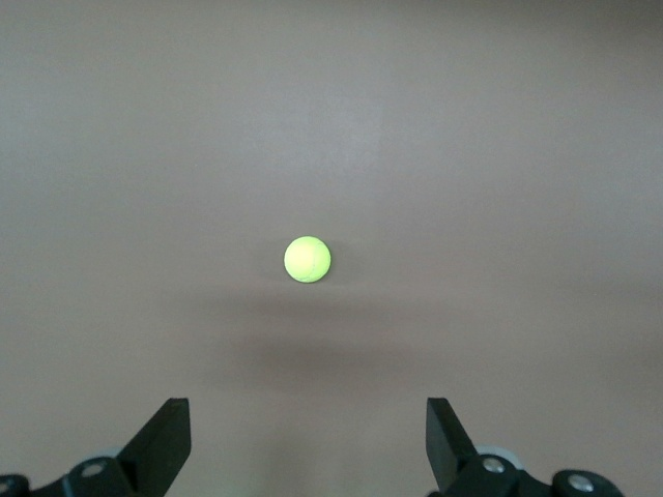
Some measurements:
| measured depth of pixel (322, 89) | 58.4 centimetres |
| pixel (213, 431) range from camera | 64.5 centimetres |
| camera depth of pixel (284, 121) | 59.0 centimetres |
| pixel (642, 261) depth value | 60.8 centimetres |
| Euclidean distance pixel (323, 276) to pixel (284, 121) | 23.8 centimetres |
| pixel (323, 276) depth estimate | 61.6 centimetres |
